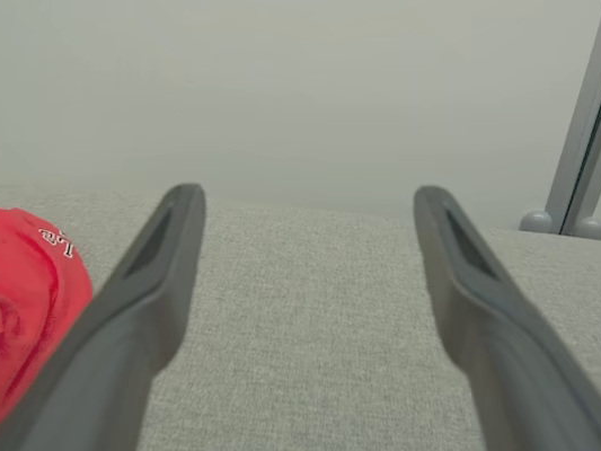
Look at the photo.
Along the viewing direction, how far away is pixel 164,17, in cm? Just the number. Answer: 65.6
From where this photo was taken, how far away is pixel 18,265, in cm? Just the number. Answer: 29.3
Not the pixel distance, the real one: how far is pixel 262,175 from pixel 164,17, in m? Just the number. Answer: 0.236
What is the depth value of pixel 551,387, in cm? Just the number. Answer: 6.8
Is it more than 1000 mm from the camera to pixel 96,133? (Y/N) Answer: N
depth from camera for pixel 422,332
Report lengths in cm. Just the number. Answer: 30.9
